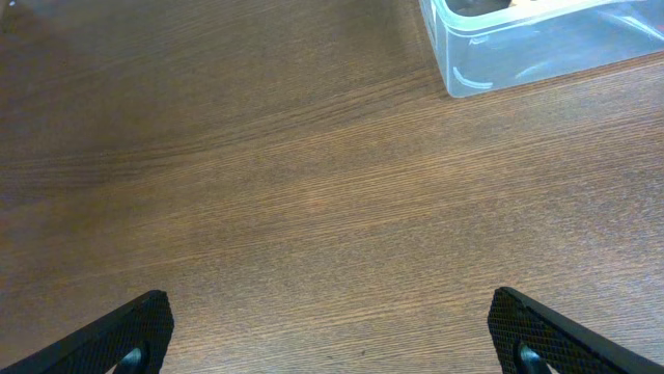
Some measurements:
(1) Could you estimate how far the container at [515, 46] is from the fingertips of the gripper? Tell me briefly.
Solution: The fingertips are 0.23 metres from the container at [515, 46].
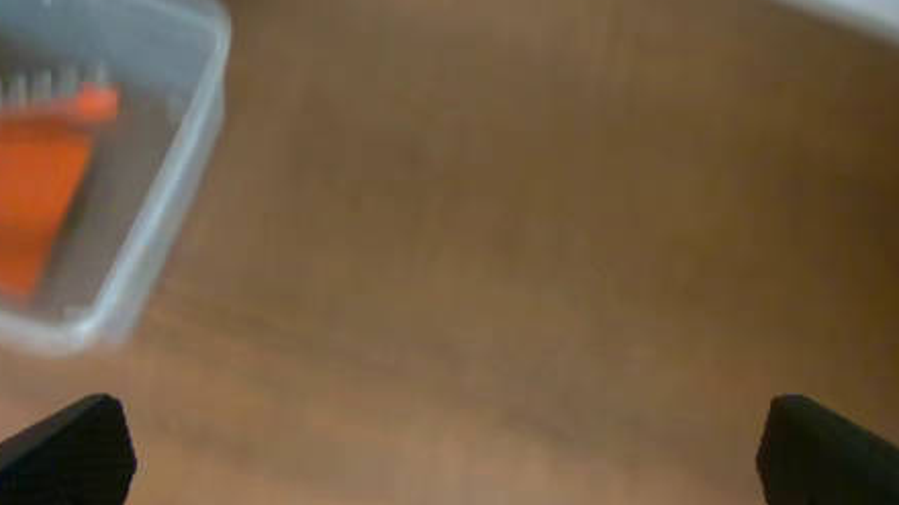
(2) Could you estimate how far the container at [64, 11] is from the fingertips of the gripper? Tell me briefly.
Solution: The fingertips are 0.40 metres from the container at [64, 11].
